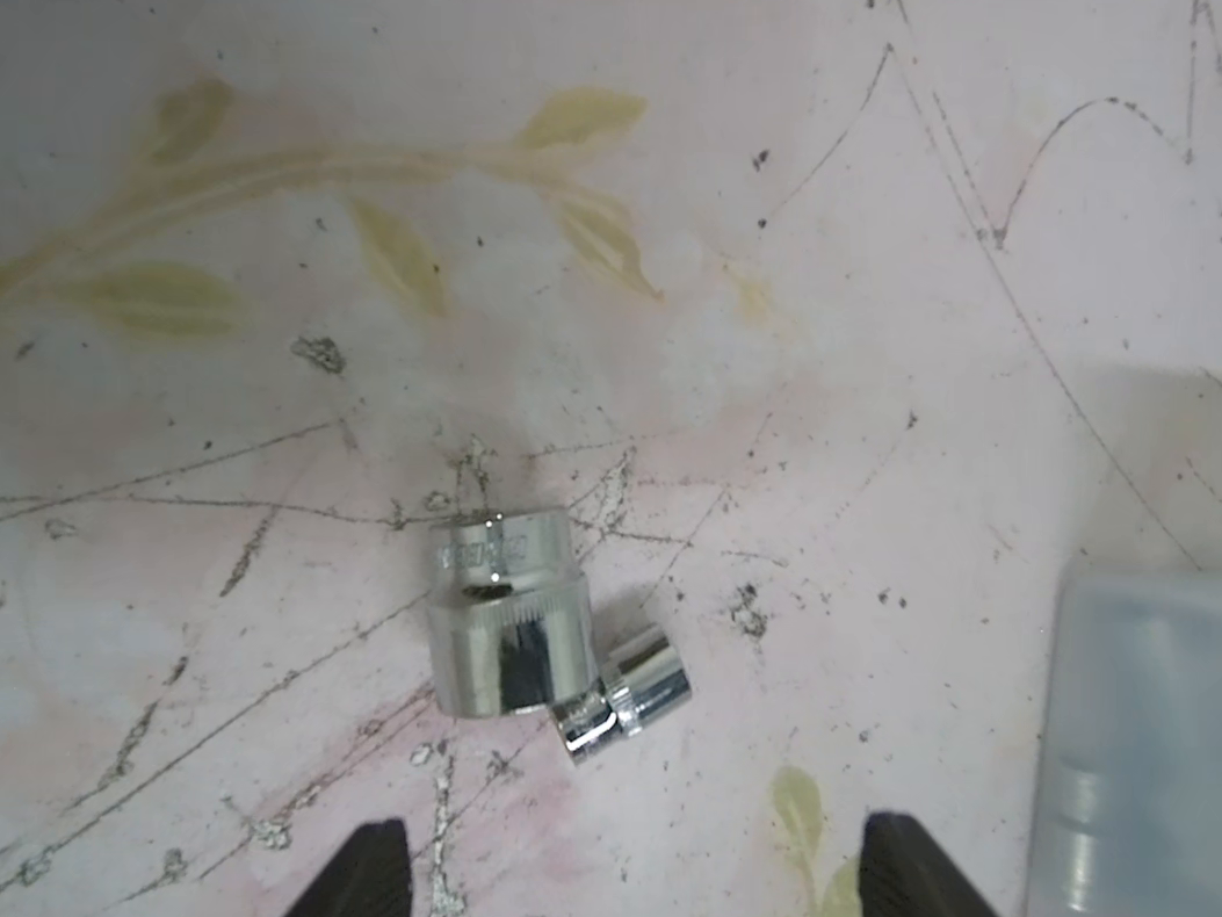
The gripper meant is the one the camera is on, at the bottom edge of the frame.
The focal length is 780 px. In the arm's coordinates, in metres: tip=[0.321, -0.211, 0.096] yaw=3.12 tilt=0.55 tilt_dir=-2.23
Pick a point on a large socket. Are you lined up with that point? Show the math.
Large socket: at (493, 632)
Going straight down, the gripper lands at: (545, 717)
Offset right in the picture ≈ -0.008 m
Offset up in the picture ≈ 0.014 m
Picture right, in the arm's axes = (cos(yaw), sin(yaw)) = (cos(3.12), sin(3.12)) = (-1.000, 0.022)
Picture up, in the arm's axes = (-sin(yaw), cos(yaw)) = (-0.022, -1.000)
Move = offset right × picture right + offset up × picture up = -0.008 × (-1.000, 0.022) + 0.014 × (-0.022, -1.000) = (0.008, -0.014) m
Target = tip + move = (0.321, -0.211) + (0.008, -0.014) = (0.329, -0.225) m
Distance to move = √(0.008² + (-0.014)²) = 0.016 m
Lined up (within 0.02 m)? 0.016 < 0.02, so yes
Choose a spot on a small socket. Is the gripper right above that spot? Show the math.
Small socket: at (628, 695)
Going straight down, the gripper lands at: (545, 717)
Offset right in the picture ≈ 0.021 m
Offset up in the picture ≈ -0.006 m (as if seen from straight overhead; perspective puts the point's pixel above the landing spot)
Picture right, in the arm's axes = (cos(yaw), sin(yaw)) = (cos(3.12), sin(3.12)) = (-1.000, 0.022)
Picture up, in the arm's axes = (-sin(yaw), cos(yaw)) = (-0.022, -1.000)
Move = offset right × picture right + offset up × picture up = 0.021 × (-1.000, 0.022) + (-0.006) × (-0.022, -1.000) = (-0.021, 0.006) m
Target = tip + move = (0.321, -0.211) + (-0.021, 0.006) = (0.300, -0.205) m
Distance to move = √((-0.021)² + 0.006²) = 0.022 m
Lined up (within 0.02 m)? 0.022 ≥ 0.02, so no
